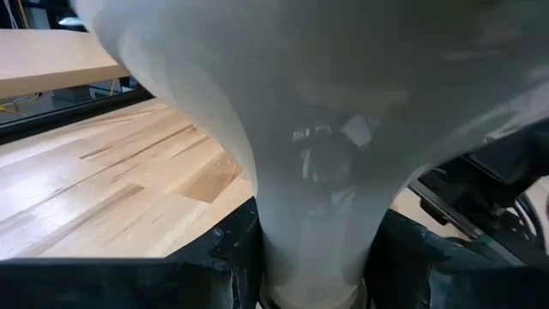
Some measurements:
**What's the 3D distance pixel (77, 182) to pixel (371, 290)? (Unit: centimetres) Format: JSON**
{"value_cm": 28}

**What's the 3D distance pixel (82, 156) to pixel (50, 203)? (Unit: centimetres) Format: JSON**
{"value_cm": 9}

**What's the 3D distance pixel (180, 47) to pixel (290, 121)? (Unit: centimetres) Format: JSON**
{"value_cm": 3}

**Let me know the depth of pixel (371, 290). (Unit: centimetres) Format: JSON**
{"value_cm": 8}

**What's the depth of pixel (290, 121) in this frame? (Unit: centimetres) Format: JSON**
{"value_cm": 6}

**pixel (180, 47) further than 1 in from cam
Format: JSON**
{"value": true}

